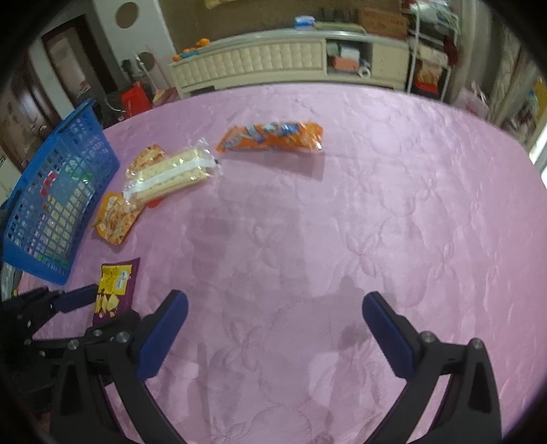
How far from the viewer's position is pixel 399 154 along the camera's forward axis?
0.588ft

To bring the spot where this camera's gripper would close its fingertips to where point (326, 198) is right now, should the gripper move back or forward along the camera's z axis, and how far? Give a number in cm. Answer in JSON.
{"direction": "forward", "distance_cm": 3.3}

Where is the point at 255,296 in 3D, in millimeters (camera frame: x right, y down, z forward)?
(-13, 42, 132)

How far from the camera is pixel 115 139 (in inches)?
11.89

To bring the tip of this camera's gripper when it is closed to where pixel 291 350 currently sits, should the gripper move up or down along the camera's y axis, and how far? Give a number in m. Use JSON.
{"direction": "down", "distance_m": 0.035}

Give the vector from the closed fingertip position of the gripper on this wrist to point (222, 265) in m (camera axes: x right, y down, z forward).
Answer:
(-0.039, -0.013, 0.017)

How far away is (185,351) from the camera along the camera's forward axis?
0.386 ft

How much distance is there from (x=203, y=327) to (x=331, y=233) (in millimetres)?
112

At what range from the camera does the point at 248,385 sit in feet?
0.342

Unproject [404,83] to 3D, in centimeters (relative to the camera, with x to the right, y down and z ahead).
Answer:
(88.2, -102.2, 95.5)

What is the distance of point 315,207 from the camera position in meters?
0.160

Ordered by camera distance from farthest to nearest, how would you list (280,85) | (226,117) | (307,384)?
(280,85)
(226,117)
(307,384)

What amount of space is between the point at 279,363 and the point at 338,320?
1.79 inches

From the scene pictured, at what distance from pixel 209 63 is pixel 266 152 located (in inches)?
56.01

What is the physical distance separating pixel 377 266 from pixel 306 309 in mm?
57

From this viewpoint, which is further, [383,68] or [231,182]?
[383,68]

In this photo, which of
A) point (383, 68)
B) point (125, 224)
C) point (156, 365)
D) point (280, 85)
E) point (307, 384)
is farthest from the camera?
point (383, 68)

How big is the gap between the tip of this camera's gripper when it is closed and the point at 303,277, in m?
0.019

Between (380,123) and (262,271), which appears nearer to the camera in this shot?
(262,271)

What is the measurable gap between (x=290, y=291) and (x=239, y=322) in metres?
0.039

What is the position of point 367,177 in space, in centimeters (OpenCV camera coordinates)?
(8.1, -4.9, 16.8)

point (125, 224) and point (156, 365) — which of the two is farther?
point (125, 224)

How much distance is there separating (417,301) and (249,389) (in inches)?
4.95

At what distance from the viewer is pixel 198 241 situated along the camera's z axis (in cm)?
15.8

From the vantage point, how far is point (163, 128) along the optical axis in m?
0.268

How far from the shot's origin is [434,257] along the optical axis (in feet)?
0.414

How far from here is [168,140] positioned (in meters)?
0.245
